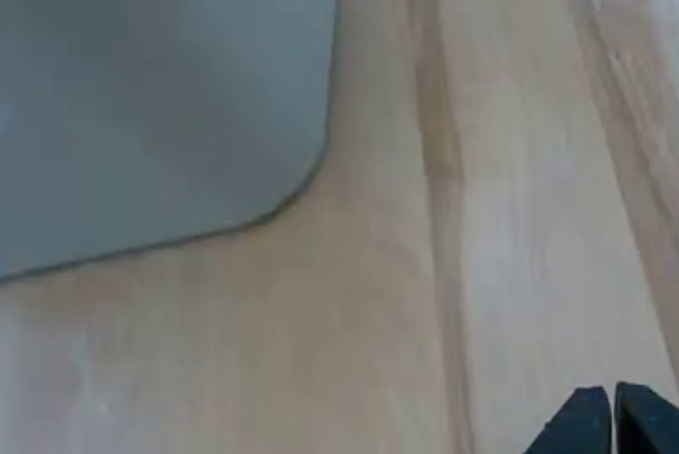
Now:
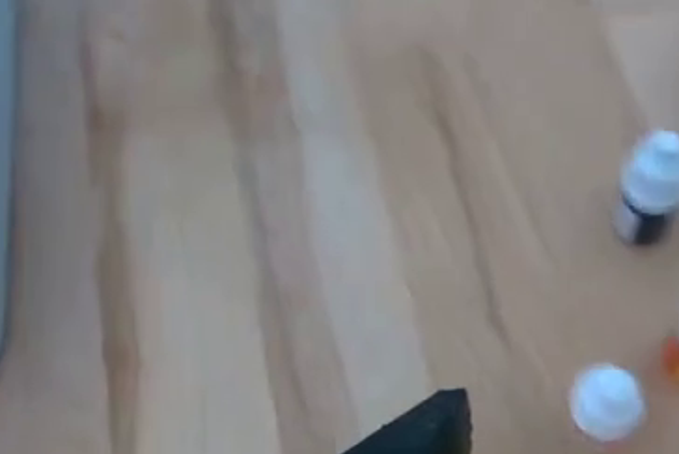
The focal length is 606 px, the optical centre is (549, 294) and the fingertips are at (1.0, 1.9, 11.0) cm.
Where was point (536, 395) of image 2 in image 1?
out of view
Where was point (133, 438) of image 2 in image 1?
[458, 251]
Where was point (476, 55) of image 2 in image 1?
out of view
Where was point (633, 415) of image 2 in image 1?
out of view
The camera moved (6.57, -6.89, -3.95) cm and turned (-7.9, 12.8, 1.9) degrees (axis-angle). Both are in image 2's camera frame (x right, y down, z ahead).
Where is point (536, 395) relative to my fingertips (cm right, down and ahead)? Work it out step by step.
In image 1: out of view, so can't triangulate
Depth by eye ≈ 17.5 cm
Right of the camera = (x − centre x) × depth ÷ focal length = (536 − 549) × 17.5 ÷ 606 = -0.4 cm
Down from the camera = (y − centre y) × depth ÷ focal length = (395 − 294) × 17.5 ÷ 606 = 2.9 cm
From the fingertips = (right, down, depth) − fingertips = (-0.4, 2.9, 17.5) − (1.0, 1.9, 11.0) = (-1.4, 1.0, 6.5) cm
Between the fingers? no
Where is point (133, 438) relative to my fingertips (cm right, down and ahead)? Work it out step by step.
In image 1: (458, 251)
Lens distortion: small
Corrected for the turn = (458, 251) rotated by (7.9, -12.8, -1.9) degrees = (306, 166)
Shift in y = 166 − 438 = -272 px
Pixels from centre = 166 − 294 = -128 px
Depth = (focal length × move down − pixels from centre × move ahead) ÷ shift = (606 × (-6.89) − (-128) × (-3.95)) ÷ (-272) = (-4175.34 − 505.6) ÷ (-272) = -4680.94 ÷ (-272) = 17.2 cm
Right of the camera ≈ -12.0 cm
Down from the camera ≈ 4.1 cm
From the fingertips = (right, down, depth) − fingertips = (-12.0, 4.1, 17.2) − (1.0, 1.9, 11.0) = (-13.0, 2.2, 6.2) cm
Between the fingers? no
